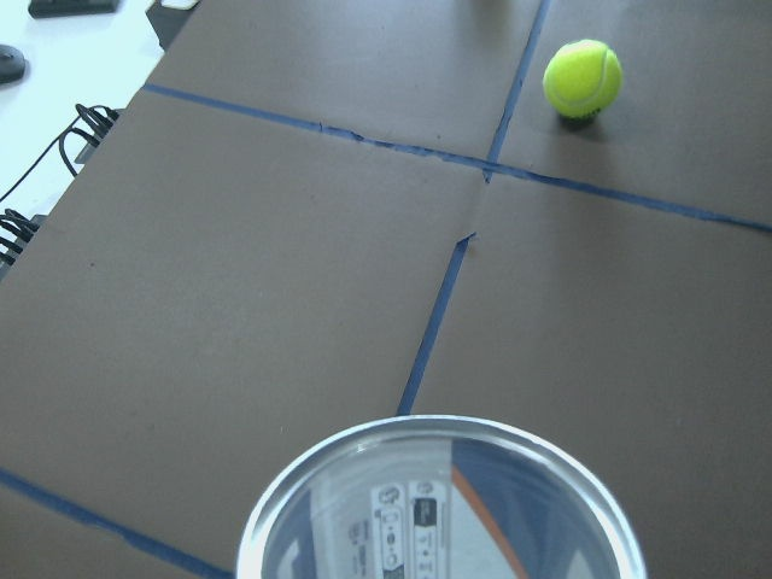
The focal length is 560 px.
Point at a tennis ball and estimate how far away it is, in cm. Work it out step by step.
Location: (583, 79)
Edge pixels: (556, 53), (608, 105)
Apparent size = √((608 - 556)² + (105 - 53)²) = 74 px
Real size ≈ 7.0 cm
Depth = focal length · real size / apparent size = 560 · 7.0 / 74 = 53.0 cm
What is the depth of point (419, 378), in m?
0.443
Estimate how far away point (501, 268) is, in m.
0.483
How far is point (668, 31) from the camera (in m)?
0.600
